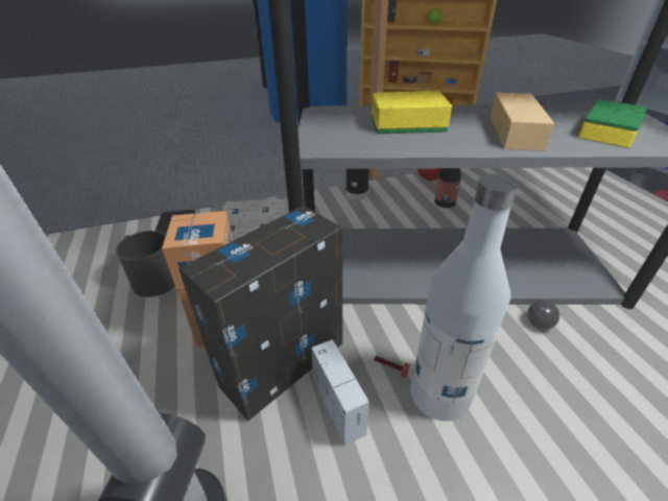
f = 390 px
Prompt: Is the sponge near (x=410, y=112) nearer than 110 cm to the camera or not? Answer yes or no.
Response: yes

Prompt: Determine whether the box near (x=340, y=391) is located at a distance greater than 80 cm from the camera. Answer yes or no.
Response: no

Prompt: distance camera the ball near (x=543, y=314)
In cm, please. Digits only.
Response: 55.8

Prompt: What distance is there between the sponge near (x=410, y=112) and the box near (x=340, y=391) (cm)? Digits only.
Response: 35.7

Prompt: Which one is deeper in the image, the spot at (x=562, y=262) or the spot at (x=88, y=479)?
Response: spot at (x=562, y=262)

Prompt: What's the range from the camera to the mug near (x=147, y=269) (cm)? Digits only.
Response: 61.5

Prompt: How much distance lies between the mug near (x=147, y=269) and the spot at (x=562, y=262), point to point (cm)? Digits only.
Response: 68.9

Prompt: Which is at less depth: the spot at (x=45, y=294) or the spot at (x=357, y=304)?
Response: spot at (x=45, y=294)

